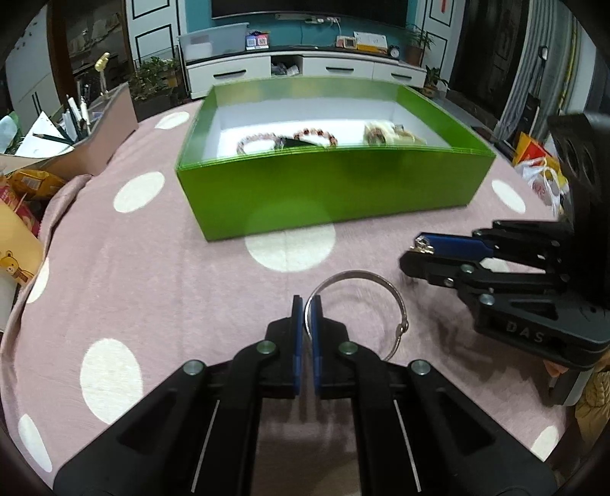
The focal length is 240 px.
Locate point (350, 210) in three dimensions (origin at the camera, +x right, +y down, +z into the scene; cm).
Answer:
(3.7, -2.5, 18.5)

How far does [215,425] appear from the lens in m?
0.042

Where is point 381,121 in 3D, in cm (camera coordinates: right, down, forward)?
(12.5, -19.6, 33.0)

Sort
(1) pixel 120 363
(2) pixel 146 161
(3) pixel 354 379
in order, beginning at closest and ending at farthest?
1. (3) pixel 354 379
2. (1) pixel 120 363
3. (2) pixel 146 161

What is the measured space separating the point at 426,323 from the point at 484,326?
0.233ft

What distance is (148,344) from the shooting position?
0.412 feet

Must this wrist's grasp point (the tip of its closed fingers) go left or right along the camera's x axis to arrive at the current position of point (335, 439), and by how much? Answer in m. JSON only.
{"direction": "right", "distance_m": 0.018}

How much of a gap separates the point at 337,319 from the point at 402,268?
0.181 ft

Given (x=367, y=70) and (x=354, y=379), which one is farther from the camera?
(x=367, y=70)

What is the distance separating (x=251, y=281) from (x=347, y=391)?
0.363 feet

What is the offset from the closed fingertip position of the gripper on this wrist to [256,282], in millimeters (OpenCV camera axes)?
(-34, -6, 31)

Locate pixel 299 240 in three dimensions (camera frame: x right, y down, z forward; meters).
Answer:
(-0.004, -0.001, 0.185)

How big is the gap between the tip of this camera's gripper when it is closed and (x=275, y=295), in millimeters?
32

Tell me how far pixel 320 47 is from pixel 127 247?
200.2 cm

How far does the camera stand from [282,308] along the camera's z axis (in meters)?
0.151

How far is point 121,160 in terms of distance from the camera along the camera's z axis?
26.5cm

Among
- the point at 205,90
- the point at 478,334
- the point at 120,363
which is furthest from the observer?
the point at 205,90

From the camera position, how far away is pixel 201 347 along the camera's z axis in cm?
13.0

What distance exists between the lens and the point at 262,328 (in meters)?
0.141

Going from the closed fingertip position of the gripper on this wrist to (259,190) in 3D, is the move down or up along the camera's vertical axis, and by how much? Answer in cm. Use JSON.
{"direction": "up", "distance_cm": 6.8}

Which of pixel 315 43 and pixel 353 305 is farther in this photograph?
pixel 315 43

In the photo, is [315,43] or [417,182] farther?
[315,43]

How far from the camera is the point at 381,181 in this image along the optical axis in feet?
0.543

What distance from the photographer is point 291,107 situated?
0.290 metres

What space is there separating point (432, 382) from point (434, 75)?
2820mm

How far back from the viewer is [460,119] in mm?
1628

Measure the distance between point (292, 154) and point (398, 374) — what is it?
124mm
